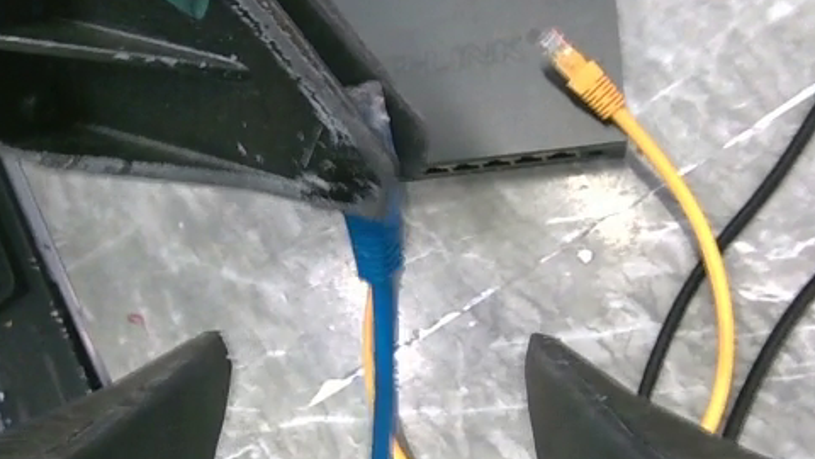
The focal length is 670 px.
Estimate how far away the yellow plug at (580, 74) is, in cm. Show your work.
Physical size: about 4.4 cm
Opposite edges: (542, 36), (618, 111)
Size in pixels = sqrt((618 - 542)^2 + (111 - 36)^2) = 107 px
Depth = focal length * physical size / size in pixels = 670 * 4.4 / 107 = 27.6 cm
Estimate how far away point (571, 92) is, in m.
0.289
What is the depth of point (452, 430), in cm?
31.4
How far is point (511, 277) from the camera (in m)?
0.314
